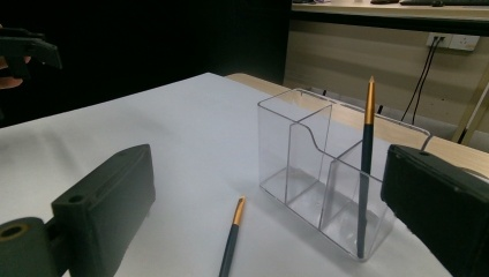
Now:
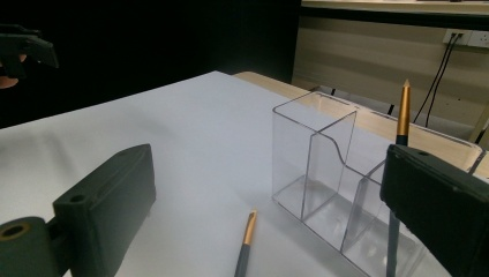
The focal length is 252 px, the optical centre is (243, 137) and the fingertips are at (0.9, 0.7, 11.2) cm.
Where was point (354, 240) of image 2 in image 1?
[331, 219]
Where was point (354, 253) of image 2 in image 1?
[331, 230]
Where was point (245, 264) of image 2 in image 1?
[234, 241]
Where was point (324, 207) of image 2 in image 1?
[306, 192]
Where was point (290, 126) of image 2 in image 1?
[271, 117]
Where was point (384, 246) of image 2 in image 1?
[355, 222]
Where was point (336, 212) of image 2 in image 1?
[316, 197]
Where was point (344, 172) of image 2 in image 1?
[323, 161]
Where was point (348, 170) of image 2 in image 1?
[325, 156]
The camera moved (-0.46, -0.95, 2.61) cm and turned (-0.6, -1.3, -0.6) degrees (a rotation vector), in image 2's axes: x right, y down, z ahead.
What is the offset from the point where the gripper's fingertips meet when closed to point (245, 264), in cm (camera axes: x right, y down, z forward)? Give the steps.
In image 1: (234, 241)
Lens distortion: small
Without the rotation = (234, 241) rotated by (0.6, 1.3, 0.6) degrees = (239, 238)
Disparity in y = 238 - 264 = -26 px
Pixels from centre = 238 - 137 = 101 px
Depth = (focal length * move down - pixels from centre * move ahead) / disparity = (252 * (-0.95) - 101 * 2.61) / (-26) = (-239.4 - 263.61) / (-26) = -503.01 / (-26) = 19.3 cm
Right of the camera = (x - centre x) * depth / focal length = (245 - 243) * 19.3 / 252 = 0.2 cm
Down from the camera = (y - centre y) * depth / focal length = (264 - 137) * 19.3 / 252 = 9.7 cm
Offset = (right, down, depth) - fingertips = (0.2, 9.7, 19.3) - (0.9, 0.7, 11.2) = (-0.7, 9.0, 8.1) cm
Between the fingers? no
